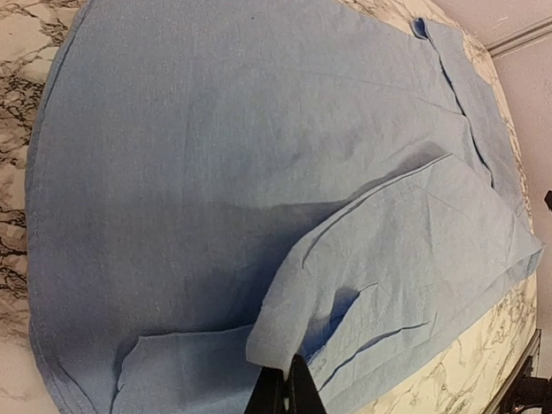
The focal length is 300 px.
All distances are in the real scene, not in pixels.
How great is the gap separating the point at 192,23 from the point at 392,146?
18.5 cm

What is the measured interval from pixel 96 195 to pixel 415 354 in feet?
0.888

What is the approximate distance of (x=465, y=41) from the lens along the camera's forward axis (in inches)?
17.89

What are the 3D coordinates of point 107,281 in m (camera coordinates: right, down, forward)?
(-0.084, 0.037, 0.130)

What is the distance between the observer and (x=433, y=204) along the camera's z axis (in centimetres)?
25.6

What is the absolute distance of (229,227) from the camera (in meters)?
0.165

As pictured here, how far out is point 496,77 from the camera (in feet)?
1.727

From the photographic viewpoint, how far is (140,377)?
0.416ft

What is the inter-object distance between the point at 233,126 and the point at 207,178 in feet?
0.121

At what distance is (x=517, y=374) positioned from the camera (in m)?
0.385

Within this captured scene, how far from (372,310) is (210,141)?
159 millimetres

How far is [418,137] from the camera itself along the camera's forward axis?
266 mm

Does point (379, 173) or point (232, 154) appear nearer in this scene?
point (232, 154)

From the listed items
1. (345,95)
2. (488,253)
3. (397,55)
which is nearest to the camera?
(345,95)

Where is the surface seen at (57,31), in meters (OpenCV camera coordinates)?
(-0.134, -0.108, 0.127)

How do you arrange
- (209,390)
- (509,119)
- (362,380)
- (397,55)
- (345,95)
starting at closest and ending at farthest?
(209,390), (362,380), (345,95), (397,55), (509,119)

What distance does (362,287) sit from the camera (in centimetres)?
19.8

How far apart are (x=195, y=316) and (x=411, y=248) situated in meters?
0.182

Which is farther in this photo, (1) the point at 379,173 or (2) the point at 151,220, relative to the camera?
(1) the point at 379,173

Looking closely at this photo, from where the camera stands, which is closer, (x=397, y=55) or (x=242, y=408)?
(x=242, y=408)

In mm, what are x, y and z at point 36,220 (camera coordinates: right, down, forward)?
(-119, 6, 116)

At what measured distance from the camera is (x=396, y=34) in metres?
0.286

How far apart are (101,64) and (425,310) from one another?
1.015 feet
